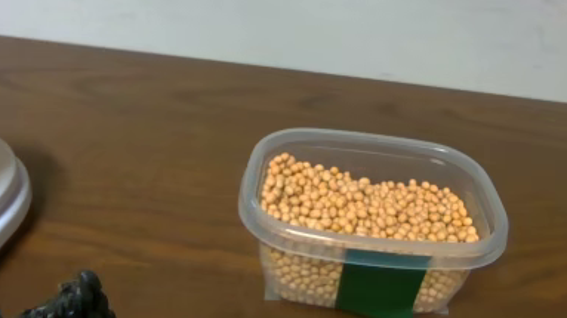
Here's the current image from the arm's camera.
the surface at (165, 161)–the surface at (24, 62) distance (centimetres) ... 25.8
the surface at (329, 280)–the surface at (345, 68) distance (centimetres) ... 39.4
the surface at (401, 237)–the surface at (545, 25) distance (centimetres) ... 46.0
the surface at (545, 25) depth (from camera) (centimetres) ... 57.9
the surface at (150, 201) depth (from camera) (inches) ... 14.9
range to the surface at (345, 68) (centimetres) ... 61.9
